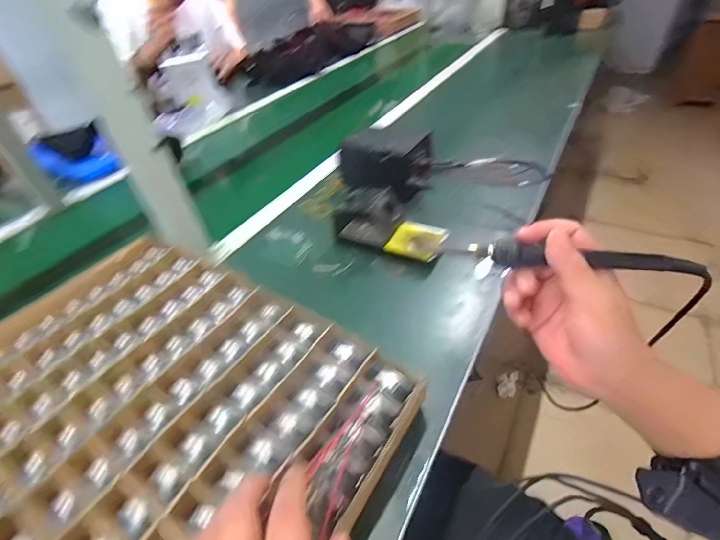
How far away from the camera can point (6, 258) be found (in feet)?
2.708

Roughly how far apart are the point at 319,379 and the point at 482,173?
522 mm

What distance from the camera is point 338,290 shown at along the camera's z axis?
0.578 metres

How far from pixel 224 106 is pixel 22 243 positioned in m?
0.607

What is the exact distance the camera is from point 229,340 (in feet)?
1.309

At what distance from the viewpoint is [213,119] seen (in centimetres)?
104.5

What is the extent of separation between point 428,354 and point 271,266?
27.7cm

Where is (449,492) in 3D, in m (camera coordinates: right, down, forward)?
(0.122, 0.305, 0.506)

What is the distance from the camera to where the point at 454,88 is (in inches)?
60.20

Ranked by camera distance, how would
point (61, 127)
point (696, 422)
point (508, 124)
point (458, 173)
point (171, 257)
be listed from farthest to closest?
point (61, 127) > point (508, 124) > point (458, 173) > point (171, 257) > point (696, 422)

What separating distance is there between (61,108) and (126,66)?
1064 millimetres

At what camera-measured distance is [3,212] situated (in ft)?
2.699

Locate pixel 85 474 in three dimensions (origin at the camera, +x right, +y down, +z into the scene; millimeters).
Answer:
(-226, 169, 304)

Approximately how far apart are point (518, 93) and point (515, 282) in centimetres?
137.7

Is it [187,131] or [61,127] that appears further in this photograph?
[61,127]

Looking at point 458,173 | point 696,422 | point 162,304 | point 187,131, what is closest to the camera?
point 696,422

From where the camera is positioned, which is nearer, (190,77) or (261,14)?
(190,77)

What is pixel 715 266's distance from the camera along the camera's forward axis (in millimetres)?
1755

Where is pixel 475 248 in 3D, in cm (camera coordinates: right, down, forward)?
(9.2, -1.7, 29.2)

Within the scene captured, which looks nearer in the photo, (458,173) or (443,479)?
(443,479)

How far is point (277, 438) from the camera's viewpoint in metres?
0.317

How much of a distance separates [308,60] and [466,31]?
0.869m

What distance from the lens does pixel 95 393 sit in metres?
0.361
